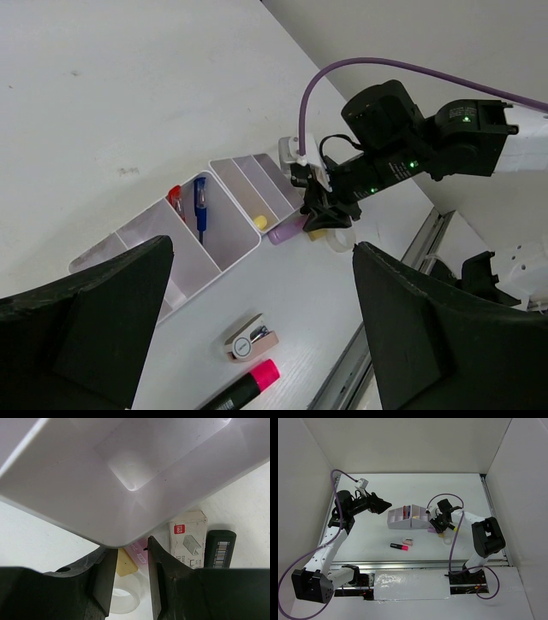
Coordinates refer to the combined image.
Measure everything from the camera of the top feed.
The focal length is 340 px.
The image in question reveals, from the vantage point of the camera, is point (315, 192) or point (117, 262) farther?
point (315, 192)

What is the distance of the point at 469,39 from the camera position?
2.127ft

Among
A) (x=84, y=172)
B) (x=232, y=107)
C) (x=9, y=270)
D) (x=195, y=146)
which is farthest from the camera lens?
(x=232, y=107)

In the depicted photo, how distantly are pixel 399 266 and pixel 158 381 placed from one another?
1.112 ft

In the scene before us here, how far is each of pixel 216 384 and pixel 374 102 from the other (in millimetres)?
363

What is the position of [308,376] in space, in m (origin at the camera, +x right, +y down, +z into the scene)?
(0.045, 0.224, 0.442)

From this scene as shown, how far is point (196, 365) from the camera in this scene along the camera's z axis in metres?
0.380

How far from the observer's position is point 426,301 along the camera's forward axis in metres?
0.080

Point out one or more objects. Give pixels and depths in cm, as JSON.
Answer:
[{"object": "purple marker", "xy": [286, 229], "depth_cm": 52.5}]

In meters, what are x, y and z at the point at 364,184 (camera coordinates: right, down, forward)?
(0.116, -0.030, 0.433)

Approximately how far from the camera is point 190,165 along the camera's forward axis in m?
0.498

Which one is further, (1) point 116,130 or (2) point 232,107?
(2) point 232,107

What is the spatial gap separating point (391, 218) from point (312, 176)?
333mm

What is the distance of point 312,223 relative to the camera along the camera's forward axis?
1.619 ft

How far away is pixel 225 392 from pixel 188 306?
0.348ft

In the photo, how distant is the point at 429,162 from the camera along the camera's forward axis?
0.382m

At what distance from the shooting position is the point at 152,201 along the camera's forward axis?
0.442 metres

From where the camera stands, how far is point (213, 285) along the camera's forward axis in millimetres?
433
